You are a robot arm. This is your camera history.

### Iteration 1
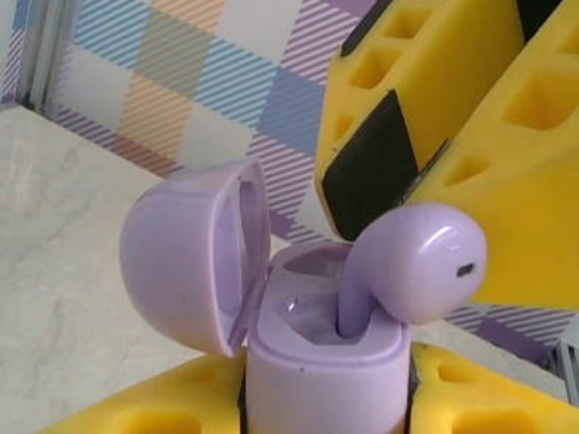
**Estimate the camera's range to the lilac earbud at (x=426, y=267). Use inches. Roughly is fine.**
3


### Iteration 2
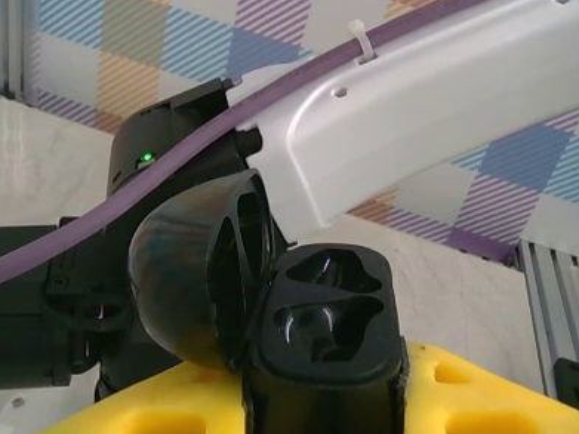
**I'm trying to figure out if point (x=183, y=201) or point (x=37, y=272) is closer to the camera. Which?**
point (x=183, y=201)

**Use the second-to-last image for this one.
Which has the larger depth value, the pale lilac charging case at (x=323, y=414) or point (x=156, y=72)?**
point (x=156, y=72)

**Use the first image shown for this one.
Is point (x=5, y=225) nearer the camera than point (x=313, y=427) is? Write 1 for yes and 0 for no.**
0

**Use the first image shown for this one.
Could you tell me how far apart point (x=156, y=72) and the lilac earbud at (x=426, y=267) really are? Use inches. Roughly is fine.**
28

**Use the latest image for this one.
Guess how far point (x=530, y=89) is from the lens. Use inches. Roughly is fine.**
9

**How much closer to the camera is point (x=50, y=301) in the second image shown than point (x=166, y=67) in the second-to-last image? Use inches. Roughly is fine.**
19

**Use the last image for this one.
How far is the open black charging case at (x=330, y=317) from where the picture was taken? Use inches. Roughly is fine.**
3

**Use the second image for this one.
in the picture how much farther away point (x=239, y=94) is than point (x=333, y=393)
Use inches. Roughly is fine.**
7

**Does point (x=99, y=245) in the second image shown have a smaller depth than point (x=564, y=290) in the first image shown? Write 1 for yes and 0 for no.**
0

